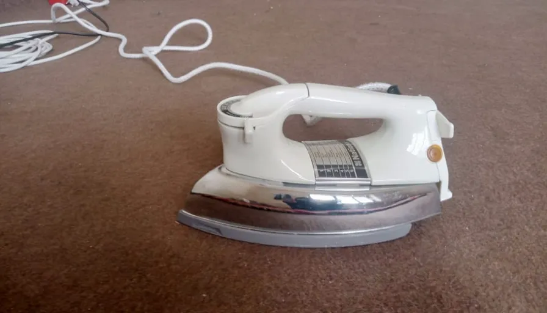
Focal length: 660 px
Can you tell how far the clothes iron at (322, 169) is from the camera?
0.567m
